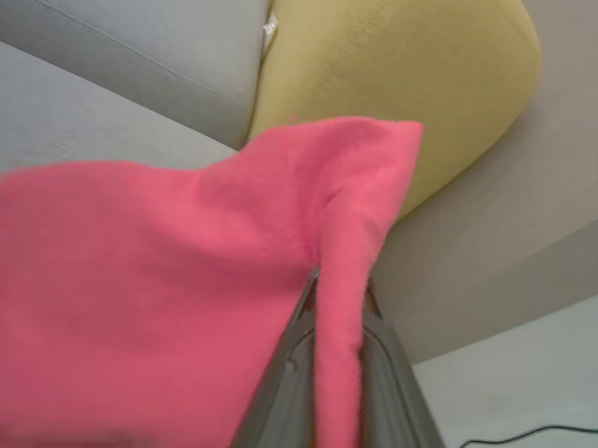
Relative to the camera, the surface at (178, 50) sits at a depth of 50.2 centimetres.
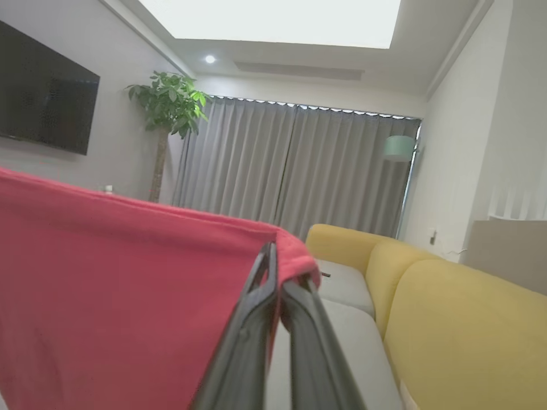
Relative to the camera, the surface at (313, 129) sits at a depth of 365.7 centimetres.
